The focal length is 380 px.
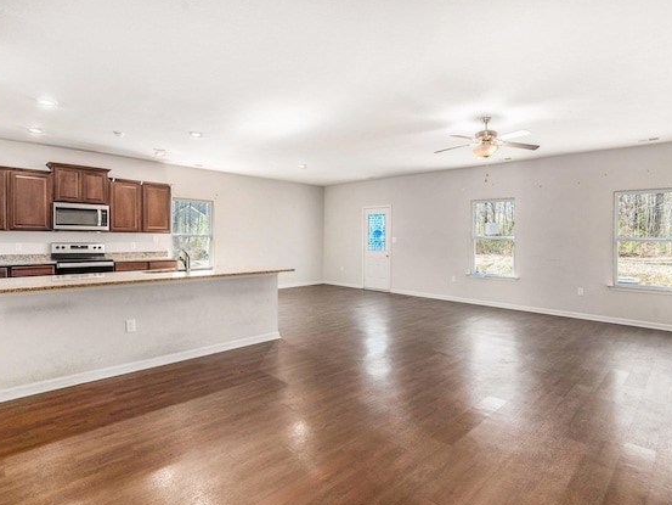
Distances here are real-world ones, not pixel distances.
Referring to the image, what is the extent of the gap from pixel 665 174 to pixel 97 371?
24.0 ft

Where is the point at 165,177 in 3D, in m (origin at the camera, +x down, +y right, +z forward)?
(-1.44, -3.24, 7.40)

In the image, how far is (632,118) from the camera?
4.14m

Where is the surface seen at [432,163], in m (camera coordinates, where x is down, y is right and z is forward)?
(-1.67, 1.81, 7.00)

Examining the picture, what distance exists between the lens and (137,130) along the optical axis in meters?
5.17

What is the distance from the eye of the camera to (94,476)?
209 cm

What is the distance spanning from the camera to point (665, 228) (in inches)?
203

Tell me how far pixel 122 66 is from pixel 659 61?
4.32m

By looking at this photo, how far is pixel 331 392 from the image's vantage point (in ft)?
10.3

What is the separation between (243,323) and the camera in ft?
14.9

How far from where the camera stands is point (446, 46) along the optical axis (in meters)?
2.73

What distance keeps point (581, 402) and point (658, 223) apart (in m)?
3.90

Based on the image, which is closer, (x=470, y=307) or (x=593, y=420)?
(x=593, y=420)

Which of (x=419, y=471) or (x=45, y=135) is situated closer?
(x=419, y=471)

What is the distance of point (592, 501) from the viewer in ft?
5.87

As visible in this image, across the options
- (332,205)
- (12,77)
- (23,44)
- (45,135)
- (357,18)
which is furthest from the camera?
(332,205)

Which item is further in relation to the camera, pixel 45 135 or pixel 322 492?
pixel 45 135

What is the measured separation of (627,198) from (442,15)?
491 cm

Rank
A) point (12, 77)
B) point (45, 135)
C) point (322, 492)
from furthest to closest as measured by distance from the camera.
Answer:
point (45, 135), point (12, 77), point (322, 492)

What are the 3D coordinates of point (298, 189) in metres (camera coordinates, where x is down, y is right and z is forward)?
(-1.62, -0.94, 9.72)

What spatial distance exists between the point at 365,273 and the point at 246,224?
10.0 feet

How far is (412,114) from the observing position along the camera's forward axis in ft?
14.0

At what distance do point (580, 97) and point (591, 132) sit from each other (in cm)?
141
